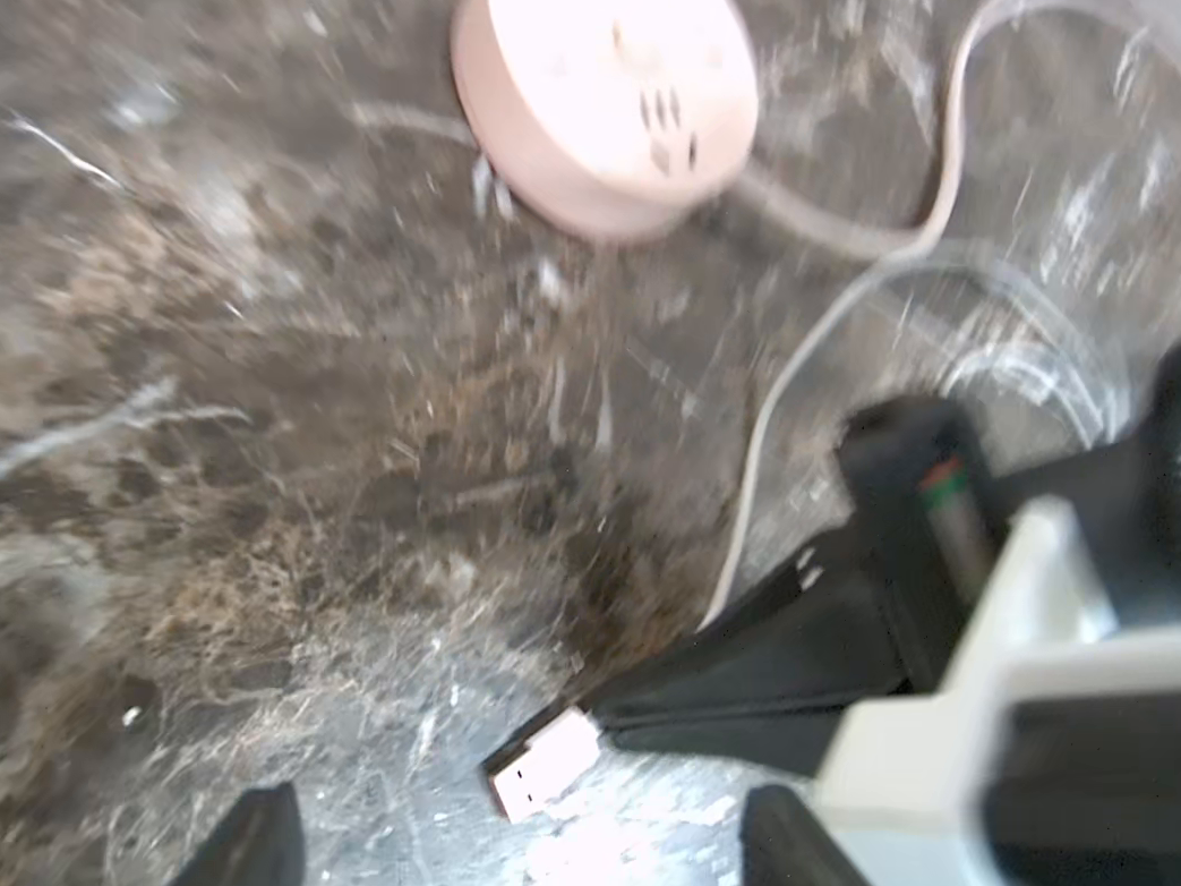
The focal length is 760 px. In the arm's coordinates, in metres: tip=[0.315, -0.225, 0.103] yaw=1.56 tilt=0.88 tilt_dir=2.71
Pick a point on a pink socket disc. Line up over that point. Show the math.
Pink socket disc: pixel (607, 60)
Going straight down, the gripper lands at: (334, 746)
Gap right in the image: about 0.063 m
Gap up in the image: about 0.180 m
Image right, in the arm's axes = (cos(yaw), sin(yaw)) = (cos(1.56), sin(1.56)) = (0.011, 1.000)
Image up, in the arm's axes = (-sin(yaw), cos(yaw)) = (-1.000, 0.011)
Move = gap right * image right + gap up * image up = 0.063 * (0.011, 1.000) + 0.180 * (-1.000, 0.011) = (-0.179, 0.065) m
New position = tip + move = (0.315, -0.225) + (-0.179, 0.065) = (0.136, -0.160) m
Distance to move = sqrt((-0.179)^2 + 0.065^2) = 0.190 m
Lined up before the move (within 0.02 m)? 0.190 >= 0.02, so no
